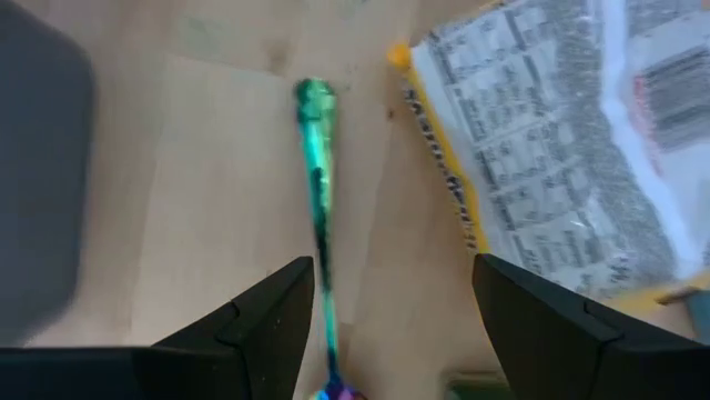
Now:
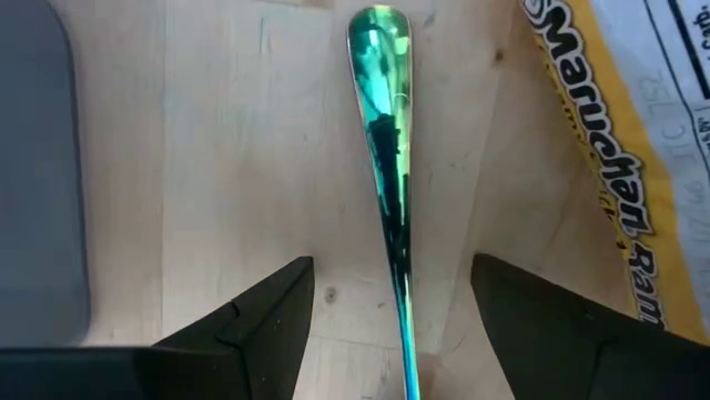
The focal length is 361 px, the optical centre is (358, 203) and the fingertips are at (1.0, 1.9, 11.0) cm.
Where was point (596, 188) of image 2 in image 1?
[449, 199]
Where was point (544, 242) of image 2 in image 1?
[420, 240]
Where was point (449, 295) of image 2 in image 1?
[360, 278]
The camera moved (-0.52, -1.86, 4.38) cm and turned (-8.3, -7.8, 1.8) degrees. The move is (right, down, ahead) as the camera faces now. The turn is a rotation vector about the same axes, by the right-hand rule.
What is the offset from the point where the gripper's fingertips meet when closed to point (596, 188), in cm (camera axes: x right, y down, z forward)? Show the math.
Match in image 1: (449, 199)
Lens distortion: small
Without the rotation = (449, 199) rotated by (8.3, 7.8, -1.8) degrees = (504, 141)
Parallax in x = 504 − 596 = -92 px
Pixels from centre = 504 − 358 = 146 px
Depth = (focal length × move right − pixels from centre × move ahead) ÷ parallax = (361 × (-0.52) − 146 × 4.38) ÷ (-92) = (-187.72 − 639.48) ÷ (-92) = -827.2 ÷ (-92) = 9.0 cm
Right of the camera = (x − centre x) × depth ÷ focal length = (596 − 358) × 9.0 ÷ 361 = 5.9 cm
Down from the camera = (y − centre y) × depth ÷ focal length = (188 − 203) × 9.0 ÷ 361 = -0.4 cm
From the fingertips = (right, down, depth) − fingertips = (5.9, -0.4, 9.0) − (1.0, 1.9, 11.0) = (4.9, -2.3, -2.0) cm
Between the fingers? no
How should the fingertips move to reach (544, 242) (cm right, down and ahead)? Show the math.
Match in image 1: (420, 240)
Lens distortion: small
Without the rotation = (420, 240) rotated by (8.3, 7.8, -1.8) degrees = (472, 185)
Parallax in x = 472 − 544 = -72 px
Pixels from centre = 472 − 358 = 114 px
Depth = (focal length × move right − pixels from centre × move ahead) ÷ parallax = (361 × (-0.52) − 114 × 4.38) ÷ (-72) = (-187.72 − 499.32) ÷ (-72) = -687.04 ÷ (-72) = 9.5 cm
Right of the camera = (x − centre x) × depth ÷ focal length = (544 − 358) × 9.5 ÷ 361 = 4.9 cm
Down from the camera = (y − centre y) × depth ÷ focal length = (242 − 203) × 9.5 ÷ 361 = 1.0 cm
From the fingertips = (right, down, depth) − fingertips = (4.9, 1.0, 9.5) − (1.0, 1.9, 11.0) = (3.9, -0.9, -1.5) cm
Between the fingers? maybe
